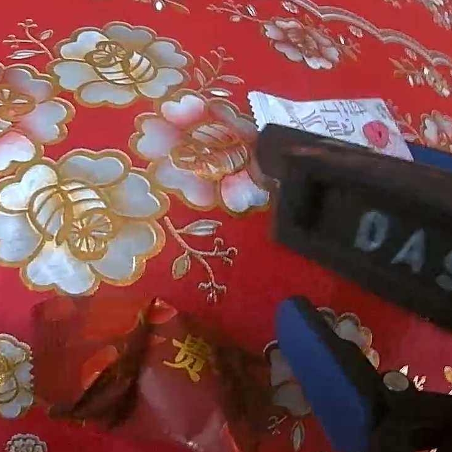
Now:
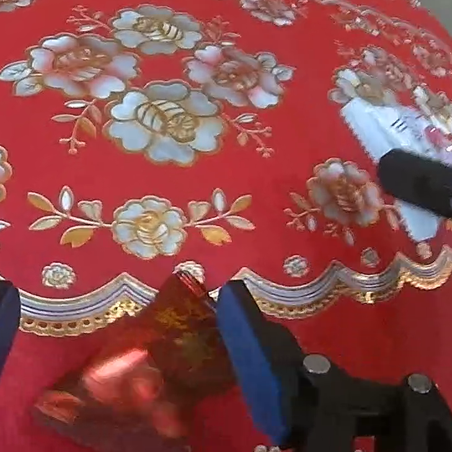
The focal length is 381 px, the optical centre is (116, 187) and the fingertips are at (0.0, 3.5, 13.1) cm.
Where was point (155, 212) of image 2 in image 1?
[7, 359]
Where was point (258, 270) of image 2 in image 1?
out of view
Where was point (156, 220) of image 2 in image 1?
[5, 371]
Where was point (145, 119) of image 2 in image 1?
[41, 213]
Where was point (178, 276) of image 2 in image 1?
[9, 449]
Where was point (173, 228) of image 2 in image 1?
[23, 387]
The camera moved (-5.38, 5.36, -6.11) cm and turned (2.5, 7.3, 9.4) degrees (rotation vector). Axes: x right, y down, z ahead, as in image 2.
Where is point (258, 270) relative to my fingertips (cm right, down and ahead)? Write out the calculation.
Match in image 1: out of view, so can't triangulate
Estimated depth ≈ 15.1 cm
Right of the camera ≈ 6.0 cm
Down from the camera ≈ 3.5 cm
From the fingertips = (right, down, depth) - fingertips = (6.0, 3.5, 15.1) - (0.0, 3.5, 13.1) = (6.0, 0.0, 2.0) cm
If I closed now, would that point be between the fingertips? no
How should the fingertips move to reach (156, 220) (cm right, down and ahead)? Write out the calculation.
Match in image 1: (5, 371)
Lens distortion: too large to triangulate
Estimated depth ≈ 15.8 cm
Right of the camera = (x - centre x) * depth / focal length = (156 - 116) * 15.8 / 381 = 1.7 cm
Down from the camera = (y - centre y) * depth / focal length = (220 - 187) * 15.8 / 381 = 1.4 cm
From the fingertips = (right, down, depth) - fingertips = (1.7, 1.4, 15.8) - (0.0, 3.5, 13.1) = (1.7, -2.1, 2.7) cm
If I closed now, would that point be between the fingertips? no
